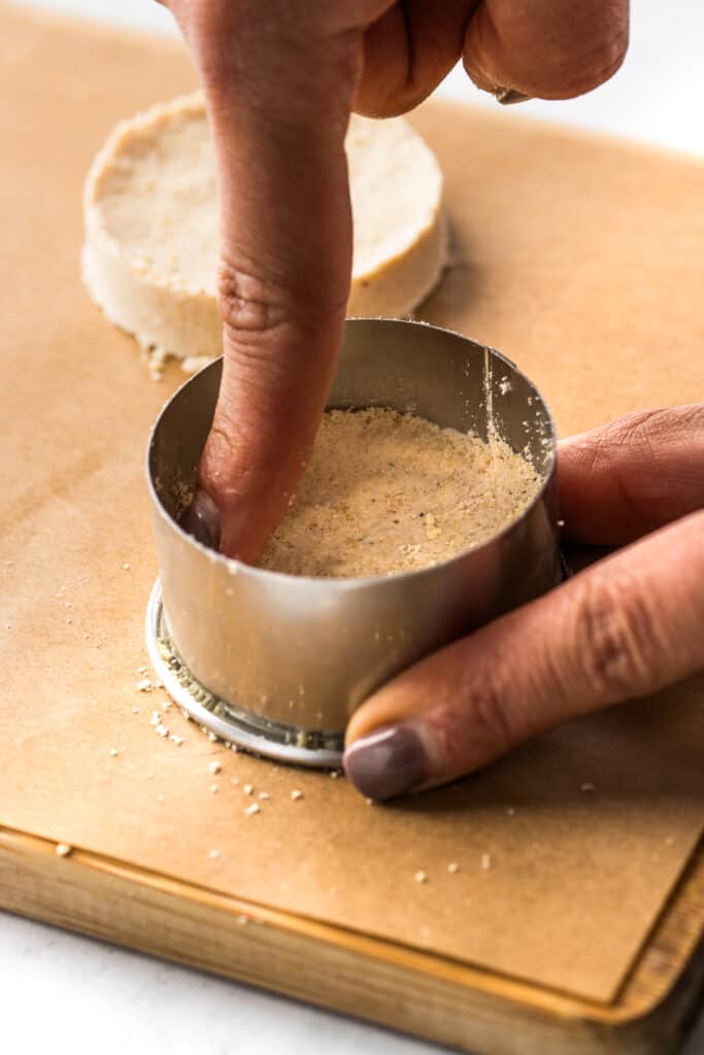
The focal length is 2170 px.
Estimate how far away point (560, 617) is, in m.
0.286
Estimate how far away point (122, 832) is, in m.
0.295
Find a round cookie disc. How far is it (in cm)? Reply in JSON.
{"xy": [183, 226], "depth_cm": 40.7}
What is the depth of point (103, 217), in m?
0.406
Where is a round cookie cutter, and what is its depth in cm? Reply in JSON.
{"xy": [340, 625], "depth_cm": 28.7}
